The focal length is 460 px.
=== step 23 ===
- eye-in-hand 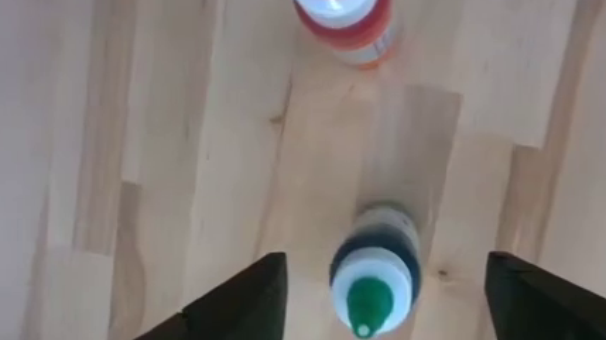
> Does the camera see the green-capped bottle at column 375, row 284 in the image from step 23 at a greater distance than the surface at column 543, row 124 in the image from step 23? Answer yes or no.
No.
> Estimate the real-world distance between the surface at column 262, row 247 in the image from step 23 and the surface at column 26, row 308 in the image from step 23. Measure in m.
0.159 m.
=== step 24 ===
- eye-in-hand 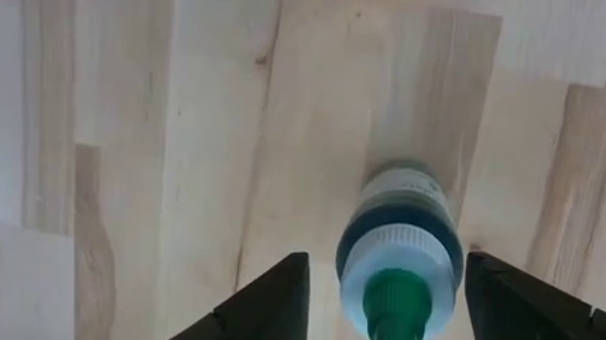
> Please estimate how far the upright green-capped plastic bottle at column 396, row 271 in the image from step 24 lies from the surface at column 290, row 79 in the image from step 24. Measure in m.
0.116 m.
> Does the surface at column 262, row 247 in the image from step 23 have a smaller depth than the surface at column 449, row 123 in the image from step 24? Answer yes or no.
No.
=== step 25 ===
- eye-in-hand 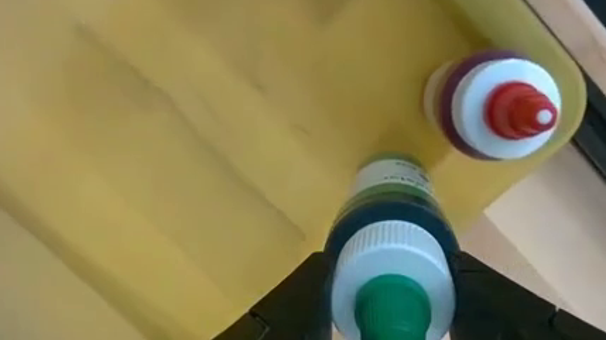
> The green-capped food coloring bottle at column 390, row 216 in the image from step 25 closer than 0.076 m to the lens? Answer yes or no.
No.
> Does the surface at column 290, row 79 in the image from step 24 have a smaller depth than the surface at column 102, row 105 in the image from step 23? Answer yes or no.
Yes.
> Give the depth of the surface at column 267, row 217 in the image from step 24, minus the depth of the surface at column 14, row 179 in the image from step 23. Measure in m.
-0.081 m.
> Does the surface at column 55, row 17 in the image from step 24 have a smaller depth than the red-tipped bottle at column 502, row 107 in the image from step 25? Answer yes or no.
No.
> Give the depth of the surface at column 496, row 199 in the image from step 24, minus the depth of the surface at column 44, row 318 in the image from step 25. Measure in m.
-0.094 m.
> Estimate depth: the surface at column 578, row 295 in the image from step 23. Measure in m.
0.077 m.
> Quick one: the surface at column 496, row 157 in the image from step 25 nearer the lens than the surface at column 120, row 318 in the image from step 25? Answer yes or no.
Yes.
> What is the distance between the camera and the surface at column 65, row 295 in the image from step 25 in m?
0.273 m.
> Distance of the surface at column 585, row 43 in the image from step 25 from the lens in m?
0.194 m.
